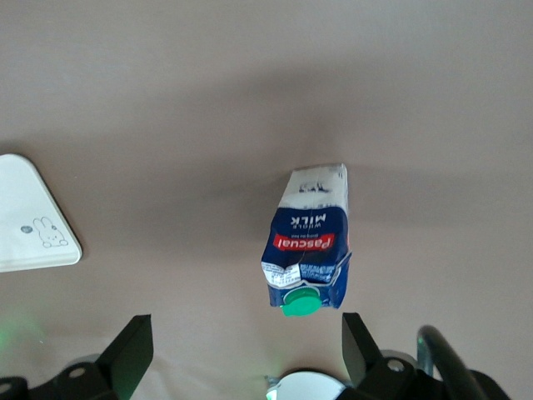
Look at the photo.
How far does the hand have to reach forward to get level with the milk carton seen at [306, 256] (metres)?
Around 0.11 metres forward.
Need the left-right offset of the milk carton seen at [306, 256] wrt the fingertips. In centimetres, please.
4 centimetres right to line up with the milk carton seen at [306, 256].
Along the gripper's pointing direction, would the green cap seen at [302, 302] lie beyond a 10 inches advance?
no
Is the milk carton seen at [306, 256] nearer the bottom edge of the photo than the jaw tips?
No.
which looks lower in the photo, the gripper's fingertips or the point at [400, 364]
The point at [400, 364] is lower in the photo.
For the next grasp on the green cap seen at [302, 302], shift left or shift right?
Confirmed: right.
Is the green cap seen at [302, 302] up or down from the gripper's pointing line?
In the tool frame, pointing straight at the green cap seen at [302, 302] requires the gripper to move down.
